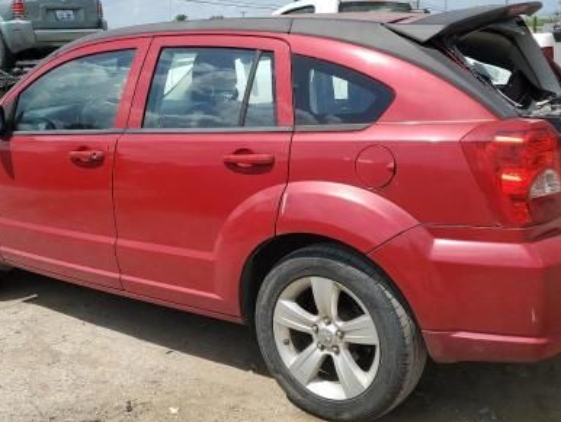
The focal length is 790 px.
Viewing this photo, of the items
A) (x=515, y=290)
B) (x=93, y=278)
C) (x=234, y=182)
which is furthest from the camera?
(x=93, y=278)

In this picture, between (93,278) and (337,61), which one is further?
(93,278)

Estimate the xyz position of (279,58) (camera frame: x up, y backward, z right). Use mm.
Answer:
(674, -3530, -3)

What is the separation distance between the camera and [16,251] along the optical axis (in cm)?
473

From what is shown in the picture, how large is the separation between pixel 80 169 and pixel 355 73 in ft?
5.49

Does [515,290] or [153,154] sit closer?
[515,290]

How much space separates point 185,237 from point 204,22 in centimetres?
110

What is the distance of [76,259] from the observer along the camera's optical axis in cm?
436

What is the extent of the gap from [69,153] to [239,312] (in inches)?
51.7

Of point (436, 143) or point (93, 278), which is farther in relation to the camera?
point (93, 278)

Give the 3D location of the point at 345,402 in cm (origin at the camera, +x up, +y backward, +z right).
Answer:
(-82, -341, 28)

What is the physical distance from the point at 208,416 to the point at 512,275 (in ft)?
5.02

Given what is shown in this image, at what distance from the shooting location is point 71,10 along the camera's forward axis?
13.6 m

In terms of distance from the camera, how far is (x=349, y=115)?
3.30 metres

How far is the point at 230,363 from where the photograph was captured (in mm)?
4186

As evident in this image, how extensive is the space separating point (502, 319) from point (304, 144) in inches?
41.9

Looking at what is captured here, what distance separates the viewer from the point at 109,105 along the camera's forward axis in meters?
4.15

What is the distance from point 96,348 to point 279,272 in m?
1.45

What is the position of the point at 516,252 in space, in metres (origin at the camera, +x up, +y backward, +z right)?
(-0.15, -2.93, 0.87)

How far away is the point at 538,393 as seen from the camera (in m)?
3.73

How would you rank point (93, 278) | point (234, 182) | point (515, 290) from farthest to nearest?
point (93, 278)
point (234, 182)
point (515, 290)

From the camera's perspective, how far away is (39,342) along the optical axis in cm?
450

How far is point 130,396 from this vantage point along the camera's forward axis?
12.5 ft
